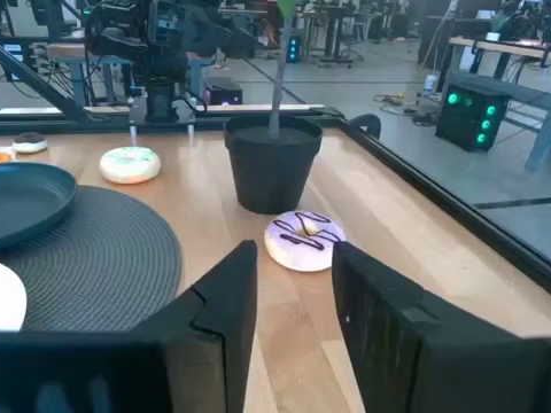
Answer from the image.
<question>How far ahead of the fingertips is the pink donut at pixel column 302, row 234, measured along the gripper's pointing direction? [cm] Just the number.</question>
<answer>24.7</answer>
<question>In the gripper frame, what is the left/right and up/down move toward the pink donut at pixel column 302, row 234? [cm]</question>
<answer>right by 3.4 and down by 10.3</answer>
